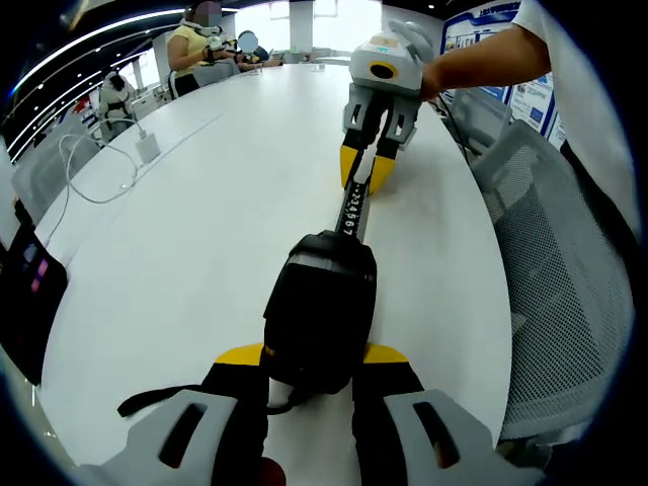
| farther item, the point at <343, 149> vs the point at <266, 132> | the point at <266, 132> |
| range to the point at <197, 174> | 28.1 centimeters |
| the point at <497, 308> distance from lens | 16.5 centimeters |
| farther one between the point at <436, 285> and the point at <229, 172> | the point at <229, 172> |
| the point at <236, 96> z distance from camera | 58.4 centimeters |
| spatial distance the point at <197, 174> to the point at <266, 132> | 16.1 centimeters |
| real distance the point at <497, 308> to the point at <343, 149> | 25.1 centimeters |
